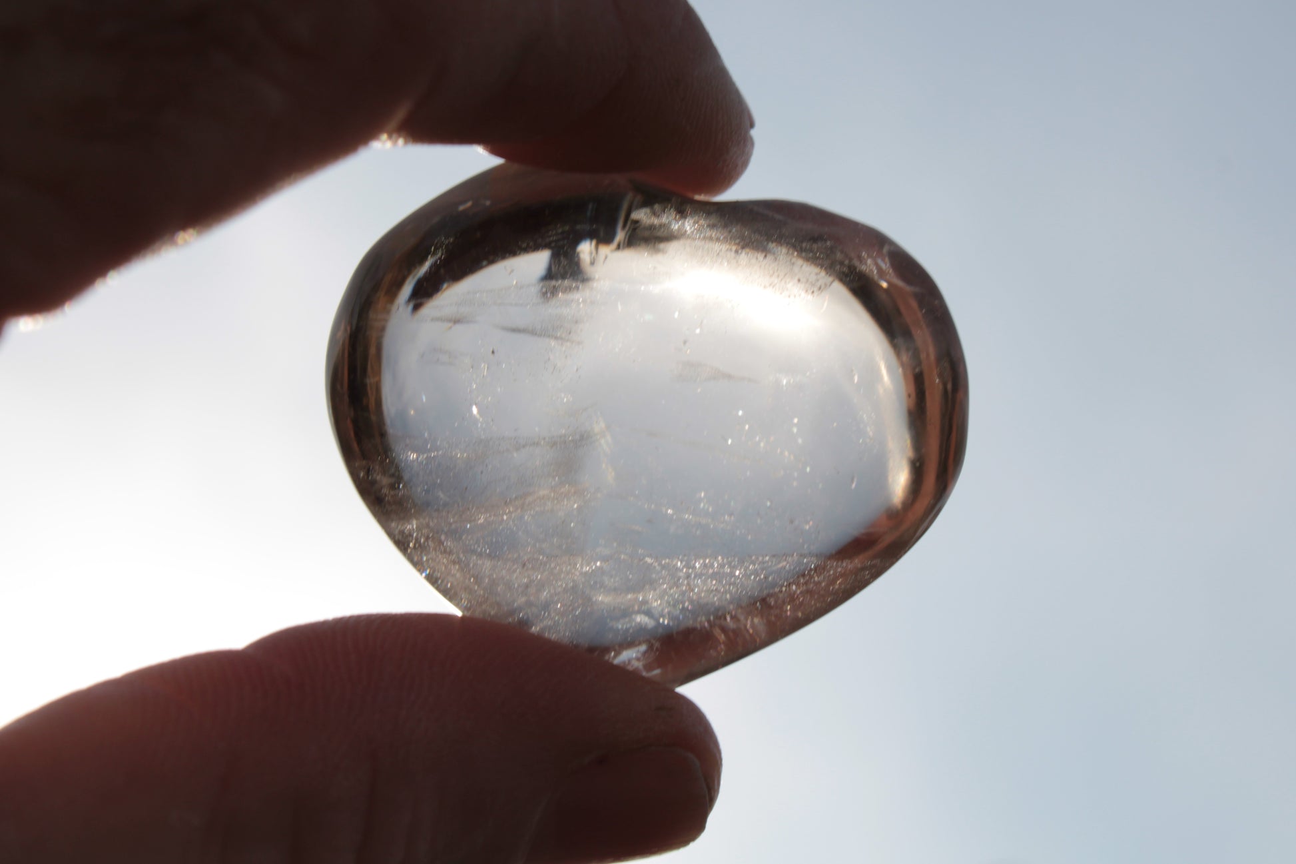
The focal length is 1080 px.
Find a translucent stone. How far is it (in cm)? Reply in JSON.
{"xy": [646, 410], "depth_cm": 7.4}
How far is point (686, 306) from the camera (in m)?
0.075
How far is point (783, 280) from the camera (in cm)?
7.6
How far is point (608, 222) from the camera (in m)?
0.079
